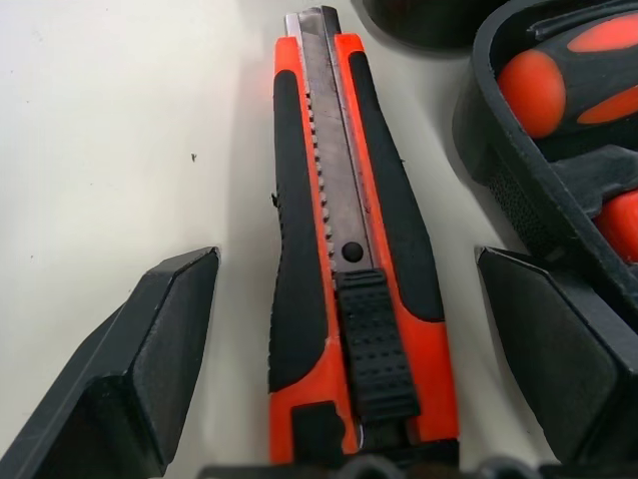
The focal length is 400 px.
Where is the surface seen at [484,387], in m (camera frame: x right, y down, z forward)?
(0.037, 0.034, 0.089)

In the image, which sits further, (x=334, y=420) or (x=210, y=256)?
(x=210, y=256)

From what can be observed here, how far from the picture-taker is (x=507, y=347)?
8.7cm

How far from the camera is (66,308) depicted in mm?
95

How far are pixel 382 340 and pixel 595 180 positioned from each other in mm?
63

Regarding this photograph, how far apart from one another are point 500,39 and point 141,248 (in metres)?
0.107

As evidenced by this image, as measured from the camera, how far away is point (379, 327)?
0.076 metres

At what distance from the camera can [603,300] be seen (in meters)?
0.072

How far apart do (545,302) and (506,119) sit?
0.132 feet

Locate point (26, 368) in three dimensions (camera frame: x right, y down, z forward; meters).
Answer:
(-0.066, 0.029, 0.088)

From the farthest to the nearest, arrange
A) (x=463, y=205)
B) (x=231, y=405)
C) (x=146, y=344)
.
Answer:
1. (x=463, y=205)
2. (x=231, y=405)
3. (x=146, y=344)

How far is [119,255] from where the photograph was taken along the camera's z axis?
0.101 metres

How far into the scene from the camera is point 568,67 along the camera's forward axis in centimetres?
9.6

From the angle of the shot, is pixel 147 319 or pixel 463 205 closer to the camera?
pixel 147 319

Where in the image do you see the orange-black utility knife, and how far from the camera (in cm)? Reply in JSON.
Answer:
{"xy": [349, 270], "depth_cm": 8.4}

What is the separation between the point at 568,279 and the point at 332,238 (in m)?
0.046

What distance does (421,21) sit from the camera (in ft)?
0.396

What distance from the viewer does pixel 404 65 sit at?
5.16 inches
